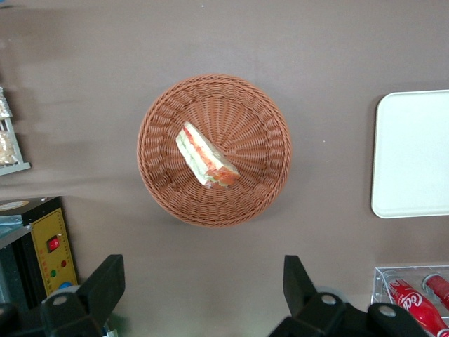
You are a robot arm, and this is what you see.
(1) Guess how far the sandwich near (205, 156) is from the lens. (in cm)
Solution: 46.4 centimetres from the camera.
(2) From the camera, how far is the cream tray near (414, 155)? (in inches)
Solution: I'd say 22.4 inches.
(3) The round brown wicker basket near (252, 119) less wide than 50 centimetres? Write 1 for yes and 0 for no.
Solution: 1
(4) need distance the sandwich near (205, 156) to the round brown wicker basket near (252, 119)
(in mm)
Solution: roughly 143 millimetres
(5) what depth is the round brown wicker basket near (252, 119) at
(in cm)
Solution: It's 54.4 centimetres away.
